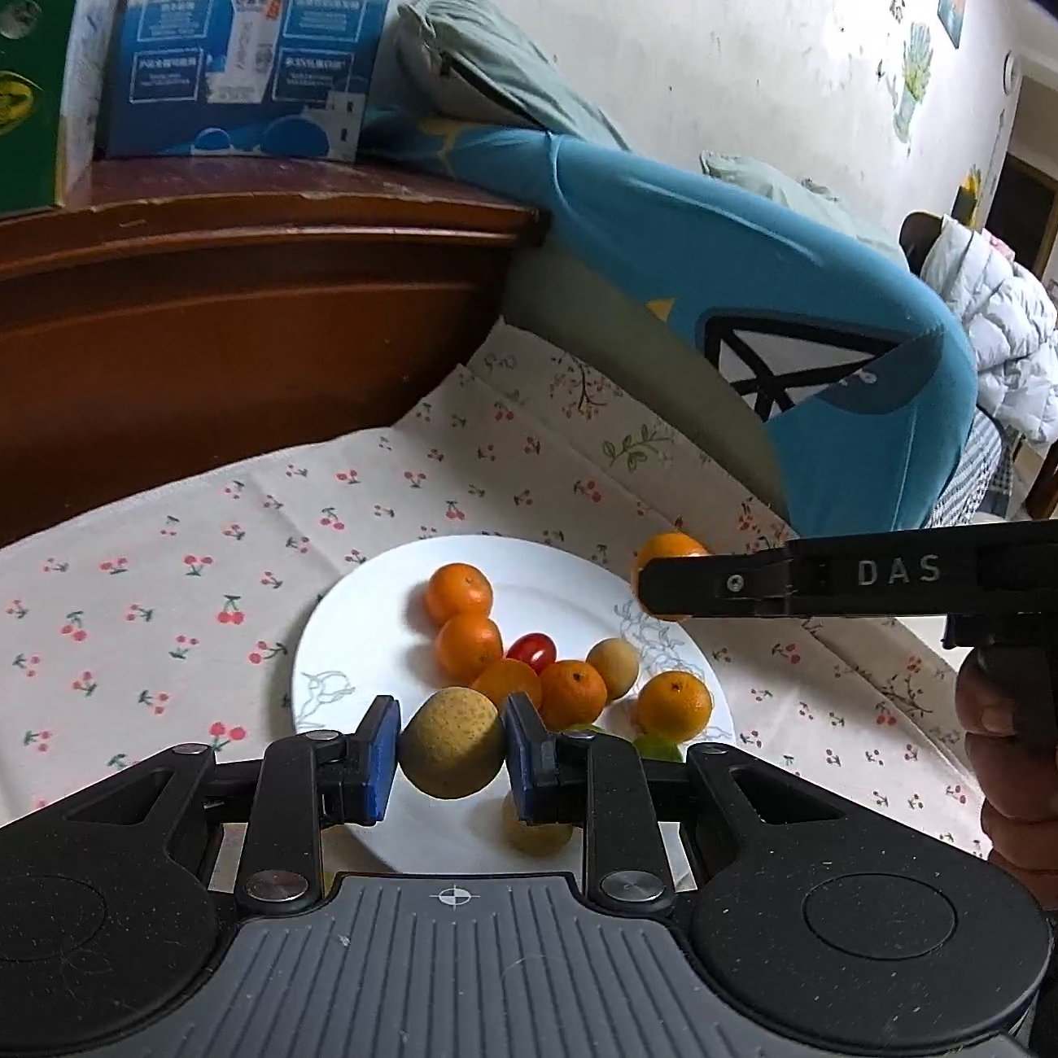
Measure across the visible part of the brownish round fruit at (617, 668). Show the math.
Actual span ≈ 2.6 cm
Edge pixels: (603, 640), (629, 689)
Span in the image = √((629 − 603)² + (689 − 640)²) = 55 px
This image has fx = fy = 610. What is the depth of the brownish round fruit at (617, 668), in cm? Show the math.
Distance from the camera = focal length × actual span ÷ span in the image = 610 × 2.6 ÷ 55 = 28.8 cm
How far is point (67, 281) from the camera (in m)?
0.235
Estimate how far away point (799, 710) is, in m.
0.299
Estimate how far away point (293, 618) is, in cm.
28.2
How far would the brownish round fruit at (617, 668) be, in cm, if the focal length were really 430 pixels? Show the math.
Distance from the camera = focal length × actual span ÷ span in the image = 430 × 2.6 ÷ 55 = 20.3 cm
